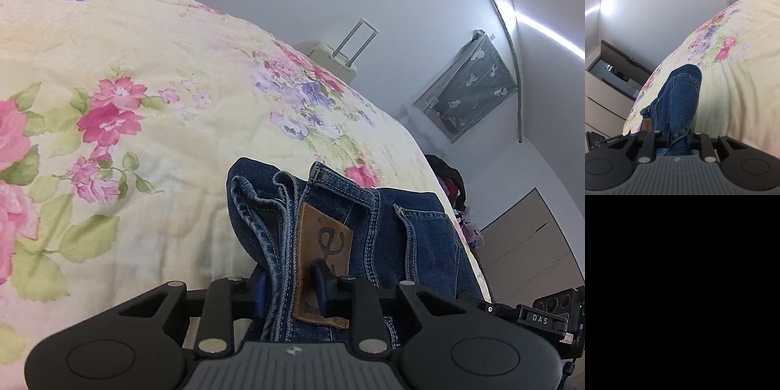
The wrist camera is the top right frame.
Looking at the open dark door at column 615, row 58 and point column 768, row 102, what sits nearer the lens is point column 768, row 102.
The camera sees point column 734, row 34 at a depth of 0.33m.
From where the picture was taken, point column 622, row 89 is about 4.24m away.
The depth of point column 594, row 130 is 1.45m.
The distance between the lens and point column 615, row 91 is 1.96m.
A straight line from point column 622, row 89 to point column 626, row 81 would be 0.52m long.
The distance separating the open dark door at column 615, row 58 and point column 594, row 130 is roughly 1.82m.
